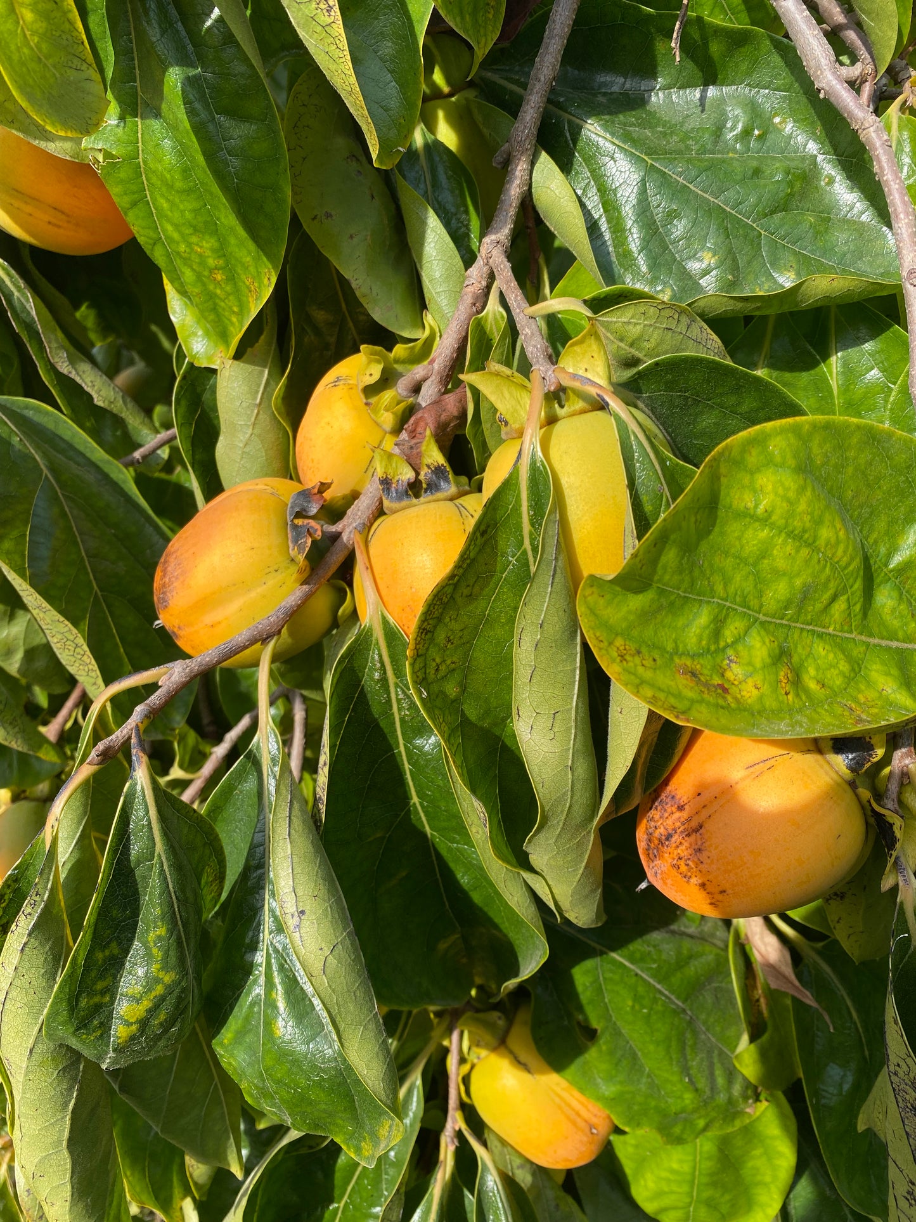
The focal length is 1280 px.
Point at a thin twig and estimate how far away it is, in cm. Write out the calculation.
Pixel: (523, 319)
Edge pixels: (494, 247), (554, 389)
Apparent span = sqrt((554 - 494)^2 + (389 - 247)^2) = 154 px
Physical span ≈ 4.5 cm
Distance from the camera = focal length * physical span / apparent span = 1280 * 4.5 / 154 = 37.4 cm
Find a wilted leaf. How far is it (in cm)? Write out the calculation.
Pixel: (297, 981)
Edge pixels: (257, 739), (363, 1161)
Apparent span = sqrt((363 - 257)^2 + (1161 - 739)^2) = 435 px
Physical span ≈ 13.2 cm
Distance from the camera = focal length * physical span / apparent span = 1280 * 13.2 / 435 = 38.8 cm
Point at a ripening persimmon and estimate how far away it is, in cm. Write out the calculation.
Pixel: (749, 826)
Edge pixels: (636, 836), (864, 817)
Apparent span = sqrt((864 - 636)^2 + (836 - 817)^2) = 229 px
Physical span ≈ 6.4 cm
Distance from the camera = focal length * physical span / apparent span = 1280 * 6.4 / 229 = 35.8 cm
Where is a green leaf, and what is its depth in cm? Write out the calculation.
Pixel: (557, 728)
Edge pixels: (535, 446), (575, 923)
Apparent span = sqrt((575 - 535)^2 + (923 - 446)^2) = 479 px
Physical span ≈ 12.5 cm
Distance from the camera = focal length * physical span / apparent span = 1280 * 12.5 / 479 = 33.4 cm
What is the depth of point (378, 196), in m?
0.438
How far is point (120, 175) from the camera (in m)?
0.402
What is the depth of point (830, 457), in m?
0.311
